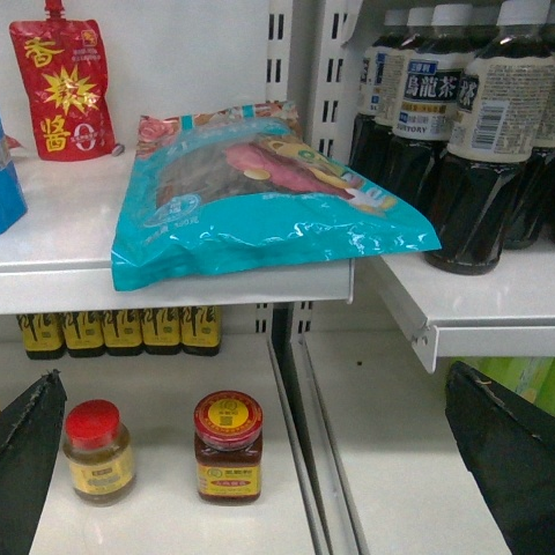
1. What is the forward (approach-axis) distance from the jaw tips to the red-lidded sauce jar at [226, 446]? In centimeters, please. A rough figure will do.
23 cm
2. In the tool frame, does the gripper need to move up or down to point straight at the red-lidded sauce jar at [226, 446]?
down
